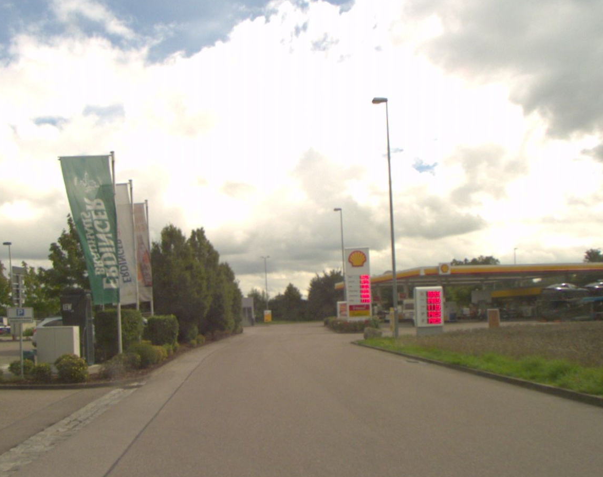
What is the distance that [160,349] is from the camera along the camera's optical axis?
15.6 m

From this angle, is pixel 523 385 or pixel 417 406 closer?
pixel 417 406

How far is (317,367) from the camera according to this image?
1471cm

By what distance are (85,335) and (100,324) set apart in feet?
4.74

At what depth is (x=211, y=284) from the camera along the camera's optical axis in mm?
28730

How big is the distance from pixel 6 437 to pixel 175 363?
982 cm

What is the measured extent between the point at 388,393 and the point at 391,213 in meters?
16.3

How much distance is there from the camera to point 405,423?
23.5ft

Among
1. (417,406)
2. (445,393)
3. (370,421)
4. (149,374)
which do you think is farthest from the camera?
(149,374)

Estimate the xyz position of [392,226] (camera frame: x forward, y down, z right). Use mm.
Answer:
(25205, -440, 4255)

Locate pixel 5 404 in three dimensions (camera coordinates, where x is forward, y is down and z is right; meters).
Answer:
(8.63, 3.30, -6.04)

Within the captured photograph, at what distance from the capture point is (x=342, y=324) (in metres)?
43.5

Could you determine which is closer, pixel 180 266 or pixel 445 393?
pixel 445 393

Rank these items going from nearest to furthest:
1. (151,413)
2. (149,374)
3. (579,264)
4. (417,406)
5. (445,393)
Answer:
(151,413) → (417,406) → (445,393) → (149,374) → (579,264)

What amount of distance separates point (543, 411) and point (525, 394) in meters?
1.48

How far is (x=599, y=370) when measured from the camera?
1070 cm

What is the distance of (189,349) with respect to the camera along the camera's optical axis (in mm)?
22065

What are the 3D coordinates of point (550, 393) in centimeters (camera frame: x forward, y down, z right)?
(922, 289, 451)

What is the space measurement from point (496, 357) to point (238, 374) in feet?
22.6

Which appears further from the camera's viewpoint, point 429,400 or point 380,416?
point 429,400

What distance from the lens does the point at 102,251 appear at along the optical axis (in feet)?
45.5

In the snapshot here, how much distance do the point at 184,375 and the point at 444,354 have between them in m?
8.29

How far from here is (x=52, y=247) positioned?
2353cm
